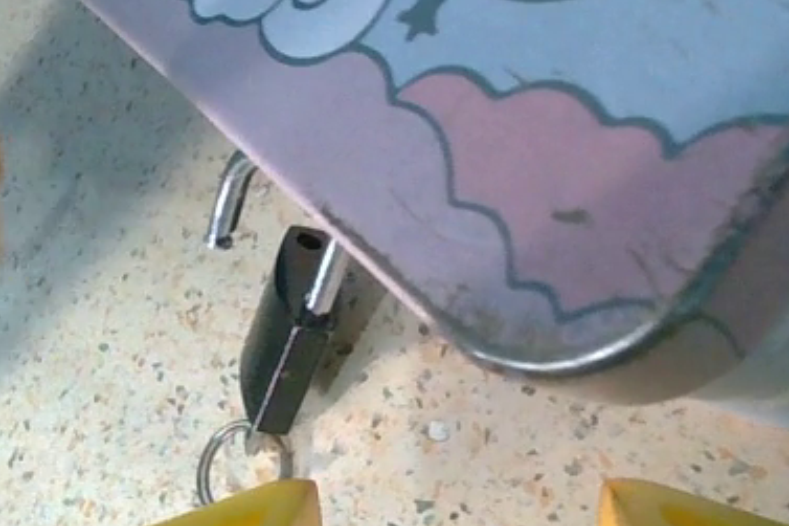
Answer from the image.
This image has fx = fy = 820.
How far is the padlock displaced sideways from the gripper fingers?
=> 1.2 inches to the left.
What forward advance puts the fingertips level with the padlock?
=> 2.2 inches.
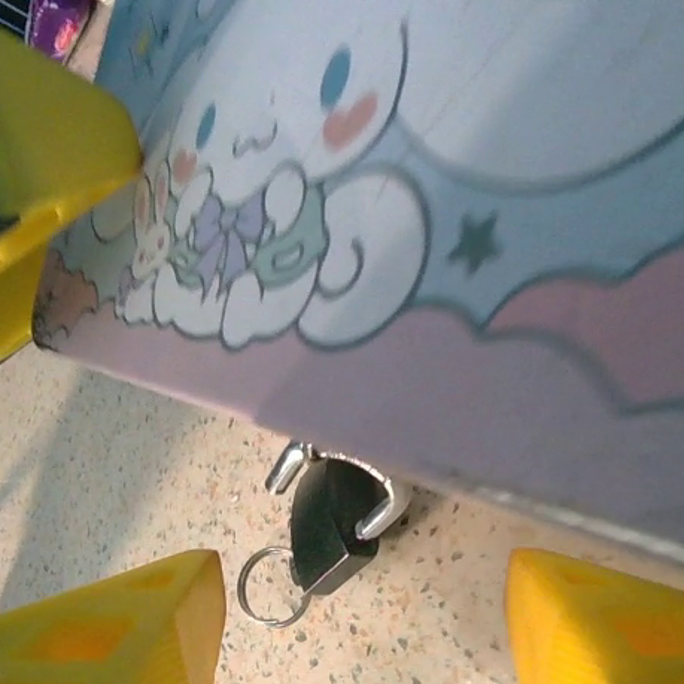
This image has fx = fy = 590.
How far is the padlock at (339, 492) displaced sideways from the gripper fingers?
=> 0.2 inches to the left.
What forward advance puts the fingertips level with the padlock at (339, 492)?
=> 1.6 inches.
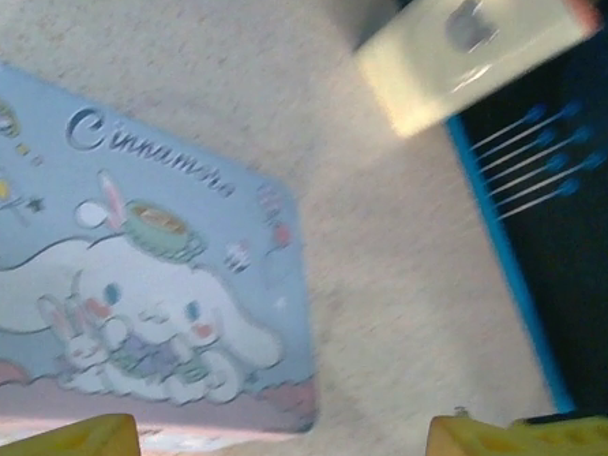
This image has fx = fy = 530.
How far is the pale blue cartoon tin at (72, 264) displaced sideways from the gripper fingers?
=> 2.9 inches to the left.
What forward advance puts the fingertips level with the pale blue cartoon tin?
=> 3.6 inches.
